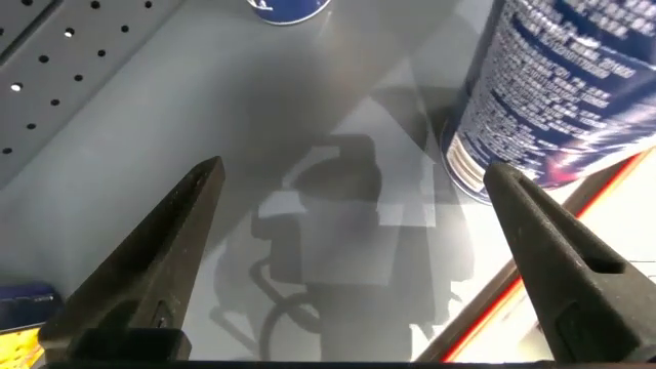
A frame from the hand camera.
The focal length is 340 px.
Along the camera's viewing axis, the point at <196, 44> is 22.6 centimetres out.
Along the camera's viewing axis, the point at <10, 315> is 18.5 centimetres out.
Along the camera's viewing axis, the point at <584, 292> is 7.3 centimetres out.
Along the camera's viewing axis, the point at <468, 229> is 17.1 centimetres out.
Along the camera's viewing axis, the point at <89, 97> is 23.5 centimetres out.
Along the camera's viewing axis, the point at <559, 313> is 8.2 centimetres out.
From the lens, the point at <469, 30> is about 19.1 centimetres away.
Taking depth into account, the point at <10, 315> and the point at <469, 30> are 30.7 centimetres apart.
